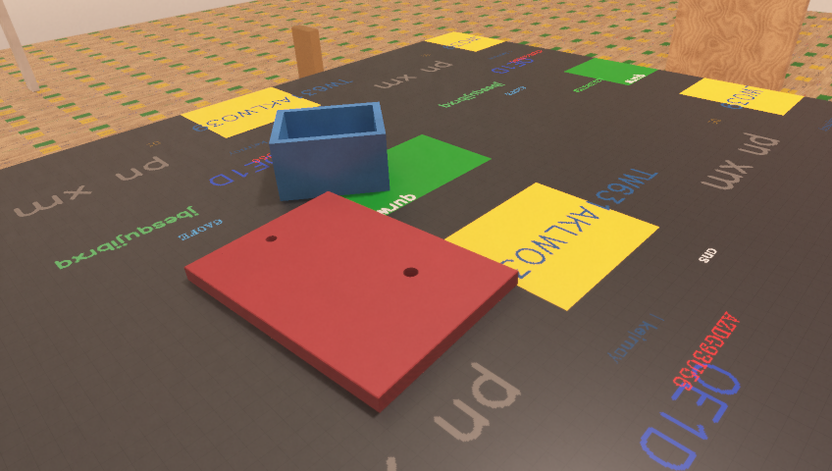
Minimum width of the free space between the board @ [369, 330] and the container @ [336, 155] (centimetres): 1
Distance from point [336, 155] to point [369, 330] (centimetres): 17
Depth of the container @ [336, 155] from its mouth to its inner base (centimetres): 4
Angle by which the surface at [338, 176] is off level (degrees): 90
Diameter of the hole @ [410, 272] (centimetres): 1
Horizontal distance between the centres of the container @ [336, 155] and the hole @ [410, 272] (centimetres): 17
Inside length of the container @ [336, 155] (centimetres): 7
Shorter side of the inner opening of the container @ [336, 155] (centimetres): 6
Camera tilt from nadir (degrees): 57
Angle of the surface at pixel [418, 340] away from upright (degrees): 90
